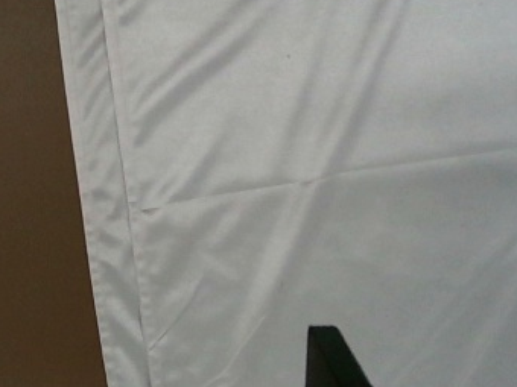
Q1. How much left-right adjustment before the fingers are lined up with the doubled cloth at 365,62?
(A) left by 18.3 centimetres
(B) right by 18.3 centimetres
A1. B

Q2. How far away does the doubled cloth at 365,62 sit from the point where this was shot?
(A) 94.2 centimetres
(B) 168.3 centimetres
(C) 52.7 centimetres
A2. C

Q3. For the doubled cloth at 365,62, give the up-or-down offset from the gripper's boresight in the wrist image.
(A) down by 9.0 centimetres
(B) up by 9.0 centimetres
A3. B

